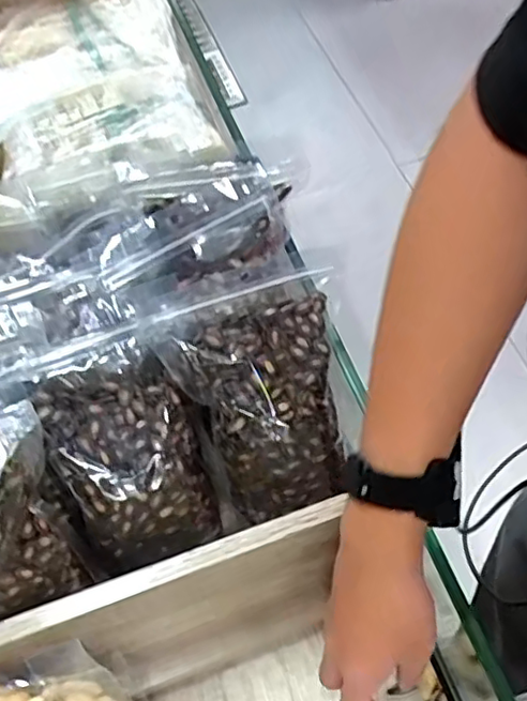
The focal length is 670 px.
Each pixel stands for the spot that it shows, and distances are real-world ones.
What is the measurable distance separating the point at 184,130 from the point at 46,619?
17.17 inches

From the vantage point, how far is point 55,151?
66.7 cm

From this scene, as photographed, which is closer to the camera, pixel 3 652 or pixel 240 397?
pixel 3 652

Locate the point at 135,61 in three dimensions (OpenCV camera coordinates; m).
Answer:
(-0.125, -0.282, 0.762)

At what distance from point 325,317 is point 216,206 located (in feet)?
0.39

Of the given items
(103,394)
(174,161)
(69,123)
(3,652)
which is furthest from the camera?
(69,123)

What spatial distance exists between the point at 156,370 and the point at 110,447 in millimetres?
68

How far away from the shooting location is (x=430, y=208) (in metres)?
0.35

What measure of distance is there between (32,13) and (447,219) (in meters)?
0.63

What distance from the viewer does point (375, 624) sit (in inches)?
14.64

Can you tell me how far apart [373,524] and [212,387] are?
179mm

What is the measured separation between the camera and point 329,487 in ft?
1.70

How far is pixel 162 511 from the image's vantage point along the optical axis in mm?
495

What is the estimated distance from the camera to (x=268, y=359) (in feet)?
1.65

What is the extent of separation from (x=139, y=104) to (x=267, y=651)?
0.51 m

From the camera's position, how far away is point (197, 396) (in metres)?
0.50

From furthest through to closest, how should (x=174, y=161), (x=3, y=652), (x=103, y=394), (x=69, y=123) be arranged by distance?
(x=69, y=123) > (x=174, y=161) > (x=103, y=394) > (x=3, y=652)

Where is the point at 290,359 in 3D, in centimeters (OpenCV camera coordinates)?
(2.3, 1.2, 50.8)

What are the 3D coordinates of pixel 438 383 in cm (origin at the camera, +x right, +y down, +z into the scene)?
(9.4, 2.1, 35.1)

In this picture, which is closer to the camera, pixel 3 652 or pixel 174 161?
pixel 3 652

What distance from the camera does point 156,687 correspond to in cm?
48.9

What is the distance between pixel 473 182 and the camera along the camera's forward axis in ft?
1.08

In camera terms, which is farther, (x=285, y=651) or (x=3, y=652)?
(x=285, y=651)
